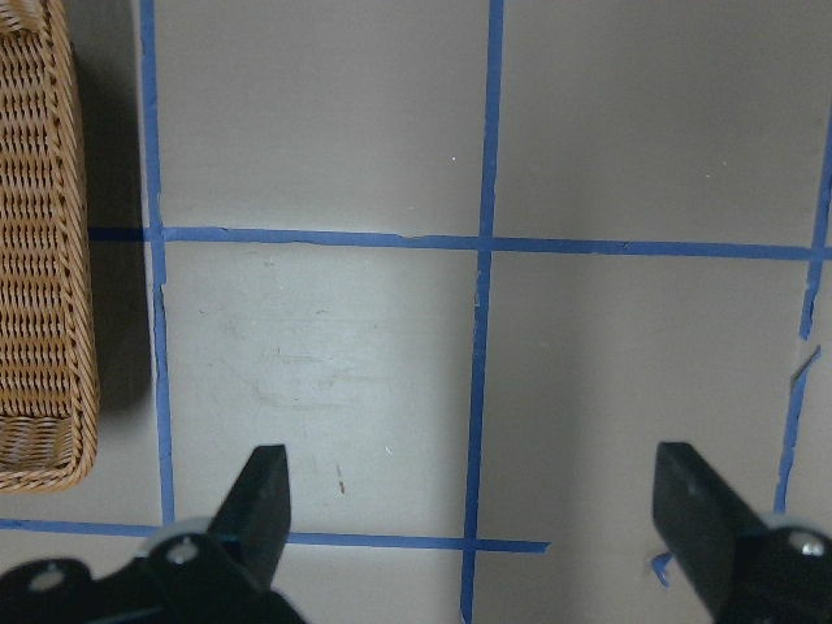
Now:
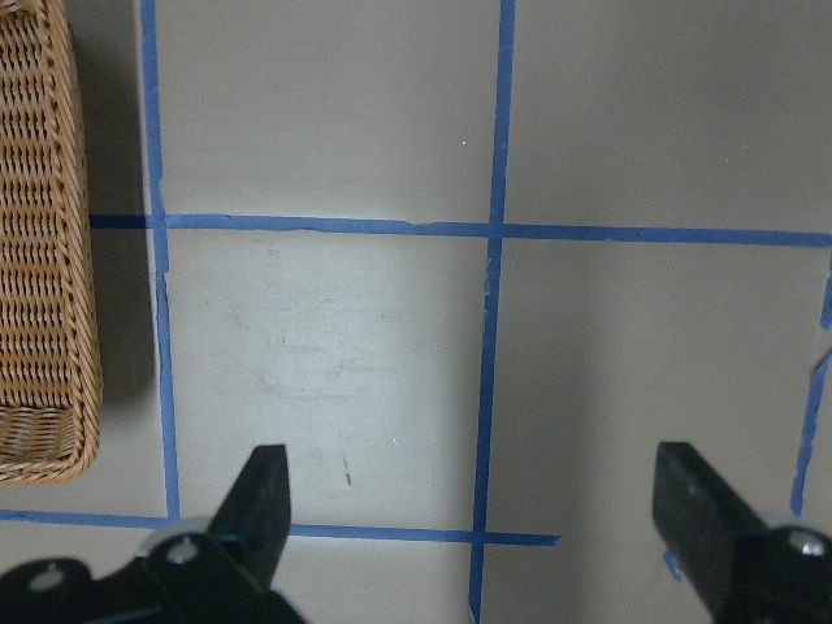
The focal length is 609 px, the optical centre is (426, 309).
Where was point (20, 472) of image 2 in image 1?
[18, 480]
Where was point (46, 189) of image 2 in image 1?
[46, 202]
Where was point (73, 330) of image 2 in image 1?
[72, 340]
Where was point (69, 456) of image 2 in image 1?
[67, 465]
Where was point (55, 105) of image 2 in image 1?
[57, 121]
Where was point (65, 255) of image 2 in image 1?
[65, 267]
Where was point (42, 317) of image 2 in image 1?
[40, 328]
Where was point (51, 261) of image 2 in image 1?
[50, 273]
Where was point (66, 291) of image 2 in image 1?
[66, 302]
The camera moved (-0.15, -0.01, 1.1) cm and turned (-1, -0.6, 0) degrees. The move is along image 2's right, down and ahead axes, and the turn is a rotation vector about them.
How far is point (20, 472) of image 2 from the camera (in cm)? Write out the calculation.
Match in image 1: (18, 480)
Lens distortion: small
Corrected for the turn = (18, 480) rotated by (1, 0.6, 0) degrees = (29, 467)
Shift in x = 29 − 20 = 9 px, too small to triangulate
Depth ≈ 40.1 cm
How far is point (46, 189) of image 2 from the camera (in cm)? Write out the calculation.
Match in image 1: (46, 202)
Lens distortion: small
Corrected for the turn = (46, 202) rotated by (1, 0.6, 0) degrees = (54, 192)
Shift in x = 54 − 46 = 8 px, too small to triangulate
Depth ≈ 40.9 cm
